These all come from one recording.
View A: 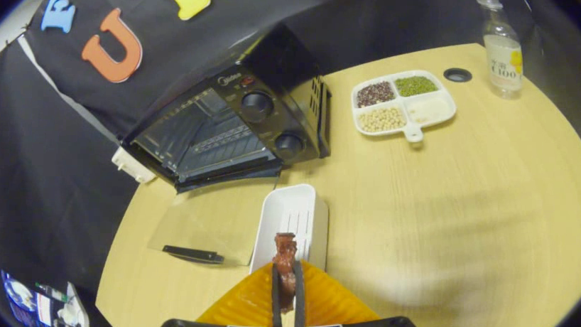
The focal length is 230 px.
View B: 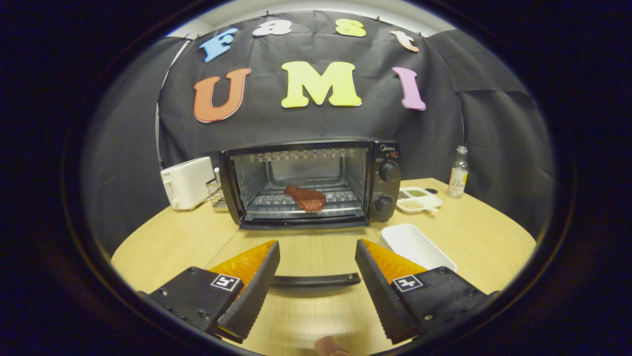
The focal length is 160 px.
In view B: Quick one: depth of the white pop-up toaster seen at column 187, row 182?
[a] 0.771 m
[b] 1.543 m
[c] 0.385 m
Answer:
c
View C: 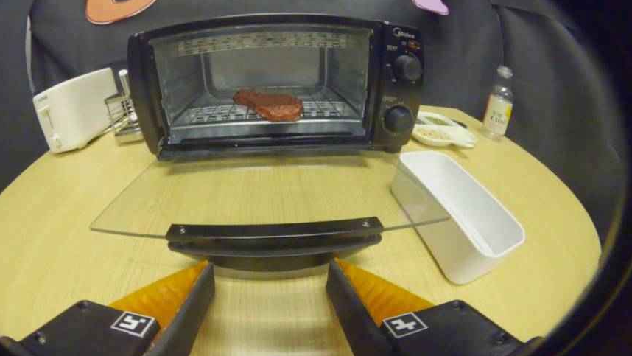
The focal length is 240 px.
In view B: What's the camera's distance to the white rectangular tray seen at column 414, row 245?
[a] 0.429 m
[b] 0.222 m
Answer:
b
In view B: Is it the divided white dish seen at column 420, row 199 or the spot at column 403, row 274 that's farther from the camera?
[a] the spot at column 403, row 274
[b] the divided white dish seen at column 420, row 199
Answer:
b
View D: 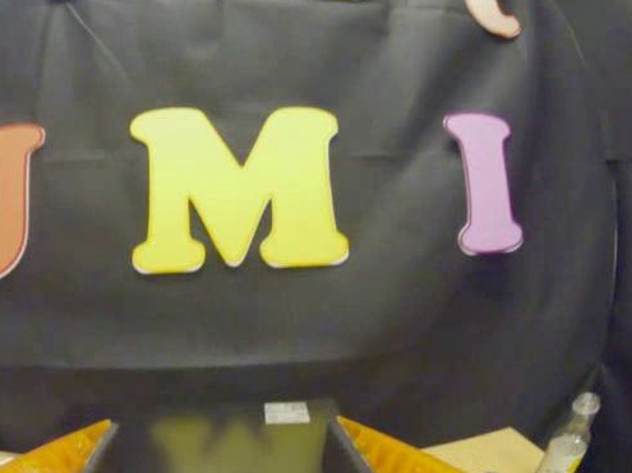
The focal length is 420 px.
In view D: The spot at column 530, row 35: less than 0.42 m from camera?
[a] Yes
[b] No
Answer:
b
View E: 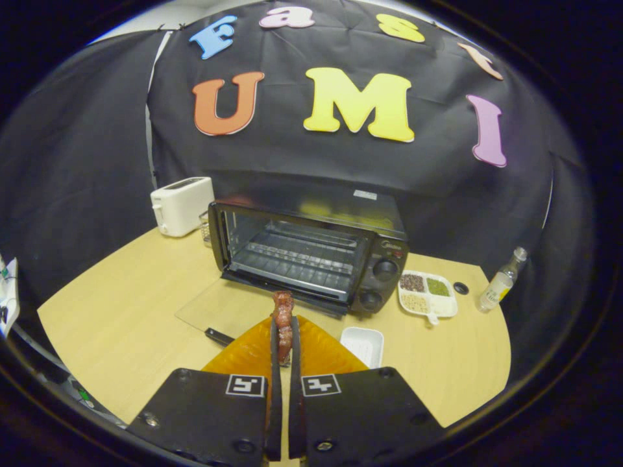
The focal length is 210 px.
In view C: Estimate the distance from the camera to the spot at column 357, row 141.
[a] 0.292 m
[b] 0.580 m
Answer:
a
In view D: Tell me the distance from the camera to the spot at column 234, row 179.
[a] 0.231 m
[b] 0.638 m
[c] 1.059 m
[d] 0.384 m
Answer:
b
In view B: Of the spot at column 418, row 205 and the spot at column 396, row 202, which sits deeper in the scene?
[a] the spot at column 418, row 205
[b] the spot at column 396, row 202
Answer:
a
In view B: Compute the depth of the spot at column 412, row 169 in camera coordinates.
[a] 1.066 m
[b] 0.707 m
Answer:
b
